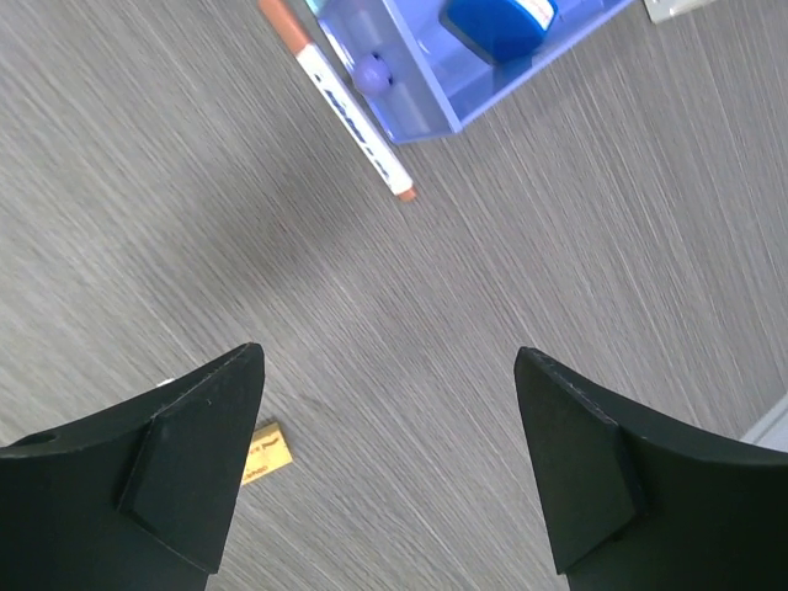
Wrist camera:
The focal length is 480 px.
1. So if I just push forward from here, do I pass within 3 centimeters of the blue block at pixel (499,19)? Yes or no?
No
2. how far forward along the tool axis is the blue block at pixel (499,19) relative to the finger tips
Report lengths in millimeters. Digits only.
170
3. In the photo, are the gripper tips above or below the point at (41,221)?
Below
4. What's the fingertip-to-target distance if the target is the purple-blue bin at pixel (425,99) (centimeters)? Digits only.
11.4
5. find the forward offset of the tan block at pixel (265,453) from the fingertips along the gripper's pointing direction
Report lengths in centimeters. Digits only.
2.1
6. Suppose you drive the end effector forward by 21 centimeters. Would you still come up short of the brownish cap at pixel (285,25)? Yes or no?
No
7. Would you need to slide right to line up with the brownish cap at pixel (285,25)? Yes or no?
No
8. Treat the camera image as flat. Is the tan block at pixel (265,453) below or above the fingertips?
Below
